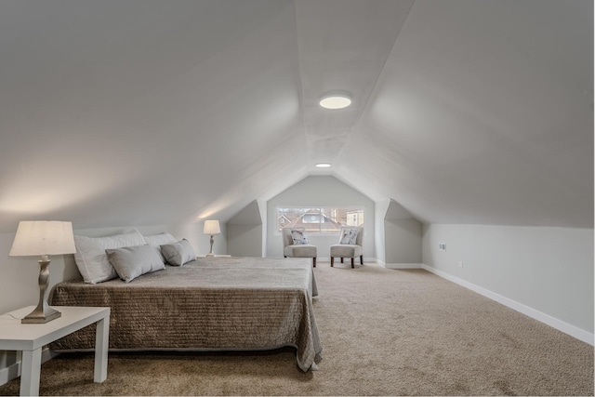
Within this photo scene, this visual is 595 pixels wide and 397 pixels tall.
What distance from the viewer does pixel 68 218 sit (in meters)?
2.50

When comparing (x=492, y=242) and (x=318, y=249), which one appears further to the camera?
(x=318, y=249)

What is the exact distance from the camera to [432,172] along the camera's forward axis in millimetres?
3572

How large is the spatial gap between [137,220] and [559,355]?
4.04 m

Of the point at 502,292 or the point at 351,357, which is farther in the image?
the point at 502,292

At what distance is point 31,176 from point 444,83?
2466 mm

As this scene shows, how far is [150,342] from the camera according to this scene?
2.35m

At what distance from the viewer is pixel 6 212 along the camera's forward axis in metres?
1.92

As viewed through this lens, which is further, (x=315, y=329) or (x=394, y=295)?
(x=394, y=295)

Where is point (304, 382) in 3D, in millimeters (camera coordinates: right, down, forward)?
(45, 1183, 2062)

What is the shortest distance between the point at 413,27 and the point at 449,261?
182 inches

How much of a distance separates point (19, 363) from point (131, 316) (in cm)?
70

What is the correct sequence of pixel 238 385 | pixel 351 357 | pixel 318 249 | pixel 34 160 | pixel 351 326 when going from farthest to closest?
pixel 318 249
pixel 351 326
pixel 351 357
pixel 238 385
pixel 34 160

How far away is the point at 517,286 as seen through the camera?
3.65m

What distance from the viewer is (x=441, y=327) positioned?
3.08 m

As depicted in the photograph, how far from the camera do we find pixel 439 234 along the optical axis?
5828 millimetres

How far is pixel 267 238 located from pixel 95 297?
5.54 meters

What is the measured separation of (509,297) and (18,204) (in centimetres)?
472

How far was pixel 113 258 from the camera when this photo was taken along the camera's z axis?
2.59m

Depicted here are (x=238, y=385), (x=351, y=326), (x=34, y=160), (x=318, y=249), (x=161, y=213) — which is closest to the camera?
(x=34, y=160)

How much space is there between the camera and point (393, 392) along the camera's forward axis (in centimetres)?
194

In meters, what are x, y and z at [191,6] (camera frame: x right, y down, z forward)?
(-0.41, -0.75, 1.26)

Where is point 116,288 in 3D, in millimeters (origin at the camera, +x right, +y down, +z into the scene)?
(-1340, 668, 2377)
